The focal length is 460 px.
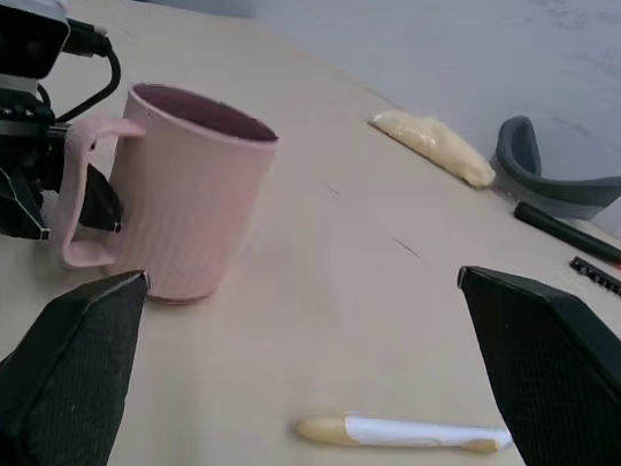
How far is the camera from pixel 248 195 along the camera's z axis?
226 millimetres

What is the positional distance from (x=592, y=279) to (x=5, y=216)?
527 mm

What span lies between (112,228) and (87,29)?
4.33 inches

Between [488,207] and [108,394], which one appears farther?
[488,207]

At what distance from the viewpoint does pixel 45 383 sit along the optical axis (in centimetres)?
5.6

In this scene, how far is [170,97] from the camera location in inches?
9.28

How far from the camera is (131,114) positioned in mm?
200

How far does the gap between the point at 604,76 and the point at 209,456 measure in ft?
2.347

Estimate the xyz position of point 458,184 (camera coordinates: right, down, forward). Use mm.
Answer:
(192, -63, 601)

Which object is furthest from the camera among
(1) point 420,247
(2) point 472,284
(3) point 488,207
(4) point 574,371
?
(3) point 488,207

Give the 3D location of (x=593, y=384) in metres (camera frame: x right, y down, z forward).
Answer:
(0.039, 0.021, 0.063)

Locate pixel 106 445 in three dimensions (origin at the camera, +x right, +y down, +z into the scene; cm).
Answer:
(-3.5, 3.6, 7.4)

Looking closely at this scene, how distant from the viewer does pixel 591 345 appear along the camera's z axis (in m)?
0.066

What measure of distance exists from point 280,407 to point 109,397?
0.148 meters

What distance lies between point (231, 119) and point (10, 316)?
14.9cm

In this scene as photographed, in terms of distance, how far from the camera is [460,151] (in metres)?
0.642

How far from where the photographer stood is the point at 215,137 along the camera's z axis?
0.646 ft

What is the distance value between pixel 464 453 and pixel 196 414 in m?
0.132

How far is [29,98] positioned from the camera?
0.226 metres

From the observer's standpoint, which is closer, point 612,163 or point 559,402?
point 559,402

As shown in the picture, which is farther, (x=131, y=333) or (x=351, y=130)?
(x=351, y=130)

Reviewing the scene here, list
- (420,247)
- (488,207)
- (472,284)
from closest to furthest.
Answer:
1. (472,284)
2. (420,247)
3. (488,207)

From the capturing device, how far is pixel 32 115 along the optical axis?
0.715ft
